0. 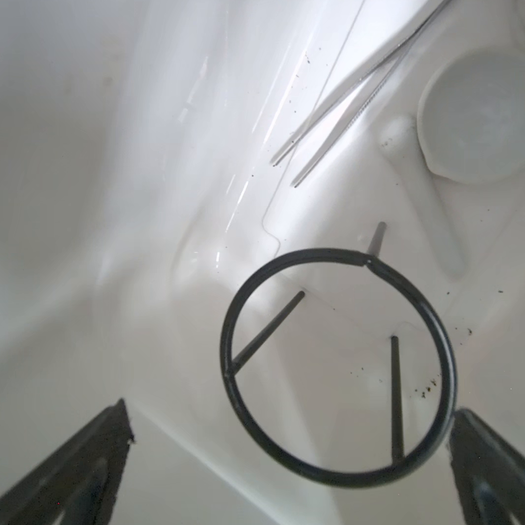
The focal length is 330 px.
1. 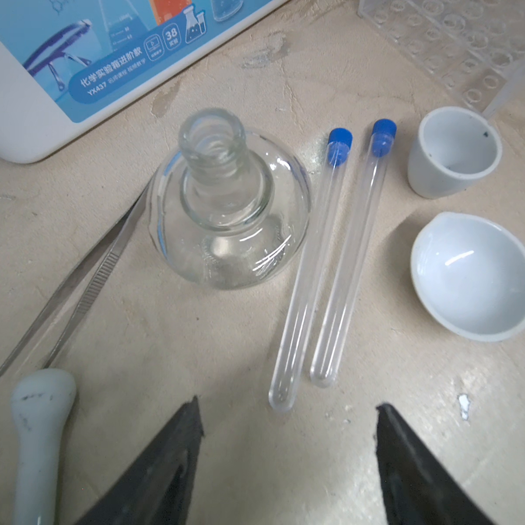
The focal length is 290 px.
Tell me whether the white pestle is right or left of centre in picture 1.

Left.

